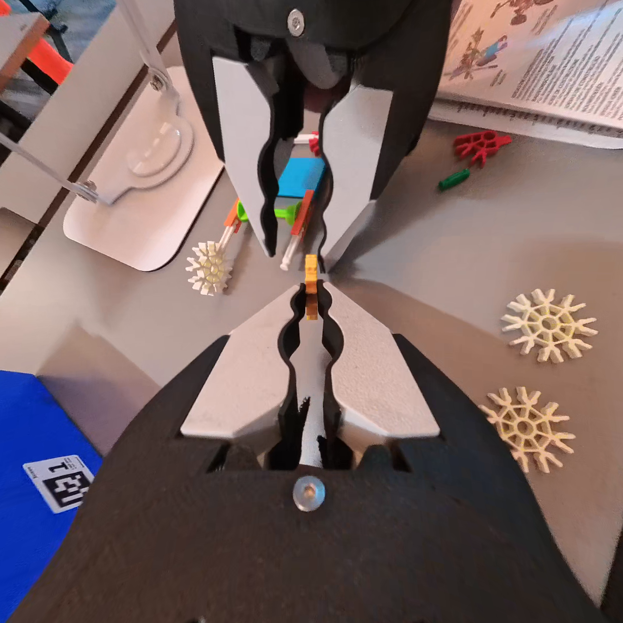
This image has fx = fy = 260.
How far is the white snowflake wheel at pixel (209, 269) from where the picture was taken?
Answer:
18 cm, roughly.
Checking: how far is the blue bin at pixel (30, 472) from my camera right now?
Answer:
Roughly 15 cm.
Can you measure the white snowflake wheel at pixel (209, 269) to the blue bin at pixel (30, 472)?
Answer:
The distance is about 15 cm.
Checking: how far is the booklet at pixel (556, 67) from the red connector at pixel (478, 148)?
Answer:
My estimate is 5 cm.
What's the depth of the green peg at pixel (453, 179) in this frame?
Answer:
It's 17 cm away.
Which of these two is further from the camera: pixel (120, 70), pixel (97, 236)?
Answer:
It would be pixel (120, 70).
